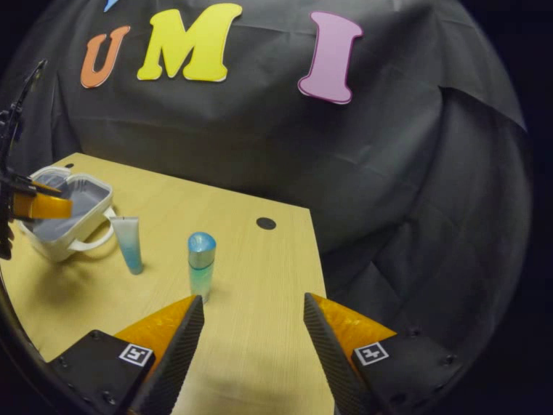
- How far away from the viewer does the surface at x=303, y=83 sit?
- From where the picture was taken, the surface at x=303, y=83 is about 0.596 meters away.
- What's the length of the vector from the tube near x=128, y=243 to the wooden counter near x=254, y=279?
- As the crow flies, the tube near x=128, y=243 to the wooden counter near x=254, y=279 is 0.254 meters.
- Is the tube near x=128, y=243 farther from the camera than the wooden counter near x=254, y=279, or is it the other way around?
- Of the pair the tube near x=128, y=243 and the wooden counter near x=254, y=279, the one farther out is the wooden counter.
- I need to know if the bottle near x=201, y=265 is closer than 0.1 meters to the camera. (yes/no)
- No
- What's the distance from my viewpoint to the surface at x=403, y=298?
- The distance from the camera to the surface at x=403, y=298 is 0.767 meters.
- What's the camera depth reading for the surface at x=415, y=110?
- The distance between the lens and the surface at x=415, y=110 is 0.622 meters.
